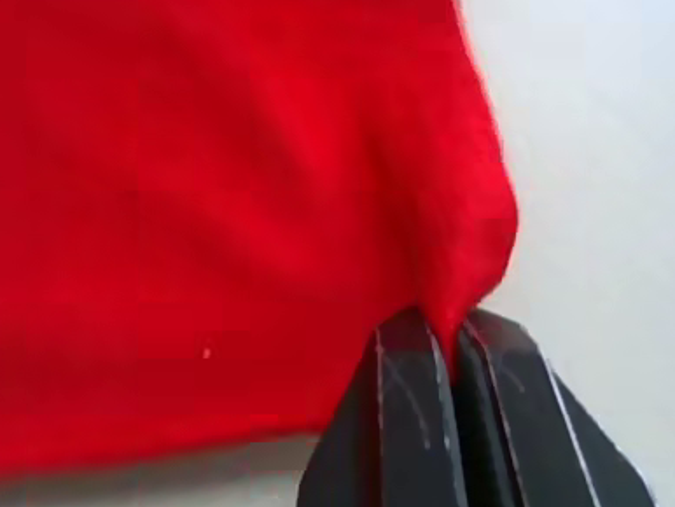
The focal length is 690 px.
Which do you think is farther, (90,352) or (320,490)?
(90,352)

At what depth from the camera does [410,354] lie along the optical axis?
2.86 inches

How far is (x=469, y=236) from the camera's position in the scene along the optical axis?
3.58 inches

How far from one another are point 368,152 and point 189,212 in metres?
0.033

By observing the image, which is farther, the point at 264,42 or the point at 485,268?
the point at 264,42

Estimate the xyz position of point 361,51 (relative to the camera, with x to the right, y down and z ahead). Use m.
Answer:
(0.004, -0.035, 0.122)

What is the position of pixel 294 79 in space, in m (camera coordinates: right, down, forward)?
(-0.008, -0.031, 0.124)

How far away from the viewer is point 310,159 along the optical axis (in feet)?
0.389

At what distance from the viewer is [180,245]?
0.119m

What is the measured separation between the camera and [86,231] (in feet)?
0.404

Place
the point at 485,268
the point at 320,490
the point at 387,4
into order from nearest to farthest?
the point at 320,490, the point at 485,268, the point at 387,4

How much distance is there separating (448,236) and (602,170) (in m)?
0.052

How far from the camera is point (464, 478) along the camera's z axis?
0.067 metres

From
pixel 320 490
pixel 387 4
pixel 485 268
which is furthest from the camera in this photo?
pixel 387 4

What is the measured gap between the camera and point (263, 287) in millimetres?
114

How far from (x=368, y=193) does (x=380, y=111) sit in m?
0.014

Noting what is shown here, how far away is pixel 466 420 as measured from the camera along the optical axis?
7.0 cm

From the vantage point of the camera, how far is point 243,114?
0.124 metres

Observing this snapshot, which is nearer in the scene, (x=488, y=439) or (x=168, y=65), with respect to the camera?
(x=488, y=439)

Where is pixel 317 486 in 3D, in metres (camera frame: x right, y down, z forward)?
(-0.002, 0.021, 0.063)
